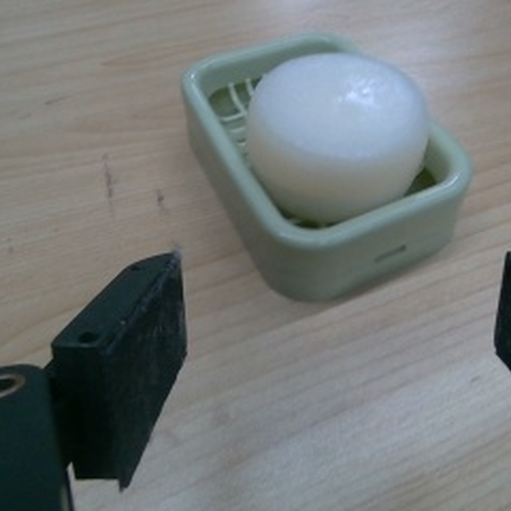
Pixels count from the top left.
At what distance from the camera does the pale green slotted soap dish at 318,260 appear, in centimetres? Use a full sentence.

The depth of the pale green slotted soap dish at 318,260 is 16 cm.

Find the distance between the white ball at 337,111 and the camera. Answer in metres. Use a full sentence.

The white ball at 337,111 is at a depth of 0.16 m.

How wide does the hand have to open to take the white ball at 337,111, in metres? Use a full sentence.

The span of the white ball at 337,111 from edge to edge is 0.06 m.

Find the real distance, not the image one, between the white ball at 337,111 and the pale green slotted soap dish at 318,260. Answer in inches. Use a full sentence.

In the real scene, the white ball at 337,111 and the pale green slotted soap dish at 318,260 are separated by 2 in, point to point.

